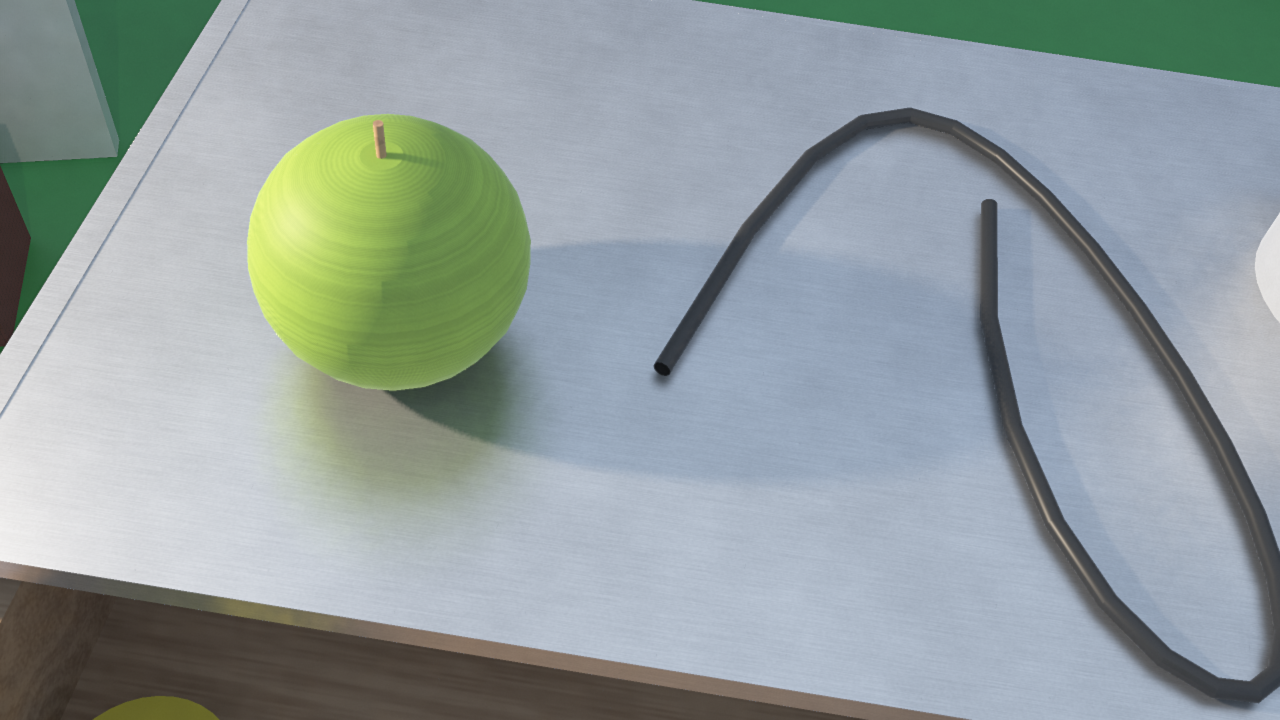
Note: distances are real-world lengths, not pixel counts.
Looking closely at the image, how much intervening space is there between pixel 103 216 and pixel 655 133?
18.1 cm

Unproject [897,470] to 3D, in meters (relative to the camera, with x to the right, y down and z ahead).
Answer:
(0.072, 0.031, 0.341)

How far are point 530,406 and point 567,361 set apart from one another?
0.065ft

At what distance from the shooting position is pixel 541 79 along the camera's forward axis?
17.29 inches

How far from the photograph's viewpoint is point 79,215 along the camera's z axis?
2.025 m

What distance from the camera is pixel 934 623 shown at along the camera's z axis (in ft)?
1.023

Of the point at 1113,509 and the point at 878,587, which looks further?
the point at 1113,509

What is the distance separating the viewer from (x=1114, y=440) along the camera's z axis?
0.354 metres

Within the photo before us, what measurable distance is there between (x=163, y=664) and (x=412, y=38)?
232mm

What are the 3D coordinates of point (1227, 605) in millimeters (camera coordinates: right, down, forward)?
(154, 65, 322)

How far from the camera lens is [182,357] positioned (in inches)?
13.66

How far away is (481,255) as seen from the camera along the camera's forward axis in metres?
0.307

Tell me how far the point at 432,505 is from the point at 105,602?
13.0 cm

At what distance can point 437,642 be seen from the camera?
11.96 inches

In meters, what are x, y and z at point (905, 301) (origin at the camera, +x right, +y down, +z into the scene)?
(0.083, -0.018, 0.383)

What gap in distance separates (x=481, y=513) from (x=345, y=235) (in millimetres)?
81

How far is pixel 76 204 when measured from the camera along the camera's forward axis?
204.0 cm

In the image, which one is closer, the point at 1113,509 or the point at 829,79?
the point at 1113,509

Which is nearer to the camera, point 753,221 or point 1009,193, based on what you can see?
point 753,221

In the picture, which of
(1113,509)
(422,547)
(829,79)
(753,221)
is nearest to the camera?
(422,547)

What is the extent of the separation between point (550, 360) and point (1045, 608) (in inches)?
5.95

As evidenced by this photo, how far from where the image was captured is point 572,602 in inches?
12.11

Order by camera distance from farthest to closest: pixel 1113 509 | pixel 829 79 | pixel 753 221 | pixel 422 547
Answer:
pixel 829 79 → pixel 753 221 → pixel 1113 509 → pixel 422 547
